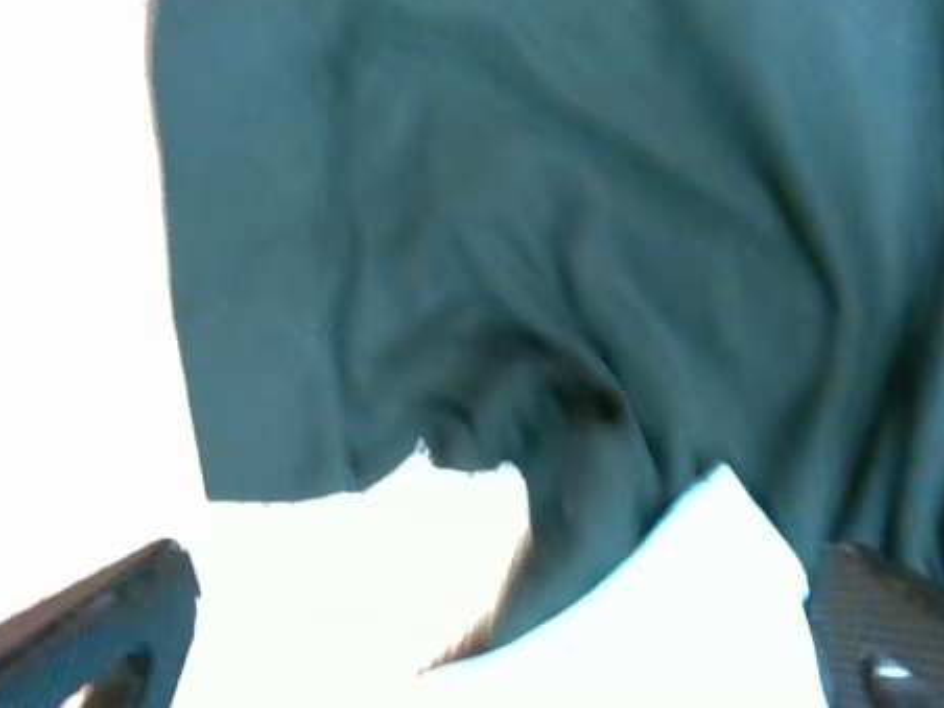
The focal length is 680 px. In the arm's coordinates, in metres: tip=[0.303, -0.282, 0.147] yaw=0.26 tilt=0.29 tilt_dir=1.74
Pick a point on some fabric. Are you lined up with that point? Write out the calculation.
Fabric: at (633, 218)
Where the gripper would land: (496, 369)
Gap right in the picture ~ 0.048 m
Gap up in the picture ~ 0.053 m
Picture right, in the arm's axes = (cos(yaw), sin(yaw)) = (cos(0.26), sin(0.26)) = (0.966, 0.257)
Picture up, in the arm's axes = (-sin(yaw), cos(yaw)) = (-0.257, 0.966)
Move = gap right * picture right + gap up * picture up = 0.048 * (0.966, 0.257) + 0.053 * (-0.257, 0.966) = (0.033, 0.064) m
Goal = tip + move = (0.303, -0.282) + (0.033, 0.064) = (0.336, -0.218) m
Distance to move = sqrt(0.033**2 + 0.064**2) = 0.072 m
Lined up (within 0.02 m)? 0.072 >= 0.02, so no
